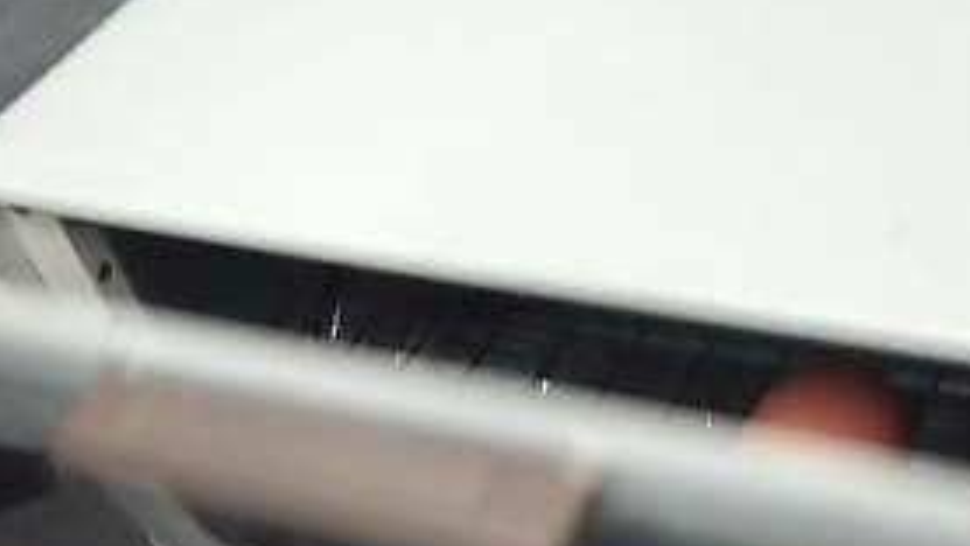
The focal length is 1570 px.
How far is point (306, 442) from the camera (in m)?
0.345
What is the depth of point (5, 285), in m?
0.443
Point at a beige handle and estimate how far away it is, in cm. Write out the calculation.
Pixel: (495, 516)
Opposite edges: (308, 530), (336, 418)
Span in the image = sqrt((336 - 308)^2 + (530 - 418)^2) = 115 px
Physical span ≈ 2.5 cm
Depth = focal length * physical span / span in the image = 1570 * 2.5 / 115 = 34.1 cm
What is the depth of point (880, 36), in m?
0.368
